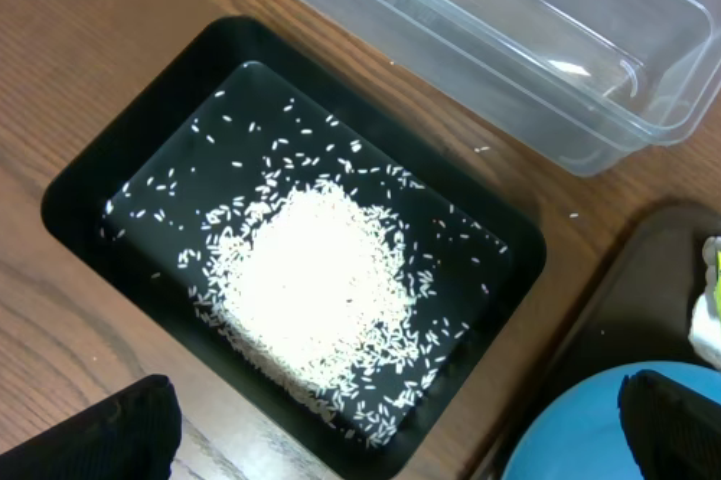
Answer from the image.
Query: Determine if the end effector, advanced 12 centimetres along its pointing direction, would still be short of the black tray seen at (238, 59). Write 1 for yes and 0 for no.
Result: 1
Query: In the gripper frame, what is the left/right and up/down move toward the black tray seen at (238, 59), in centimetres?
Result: left 11.6 / up 3.6
